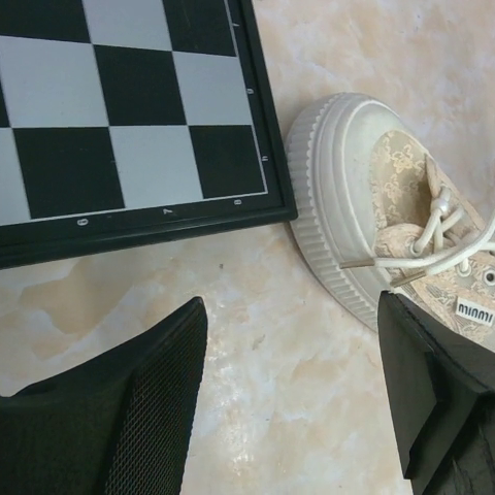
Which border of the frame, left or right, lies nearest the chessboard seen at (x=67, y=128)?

left

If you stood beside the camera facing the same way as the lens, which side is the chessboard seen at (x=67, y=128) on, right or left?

left

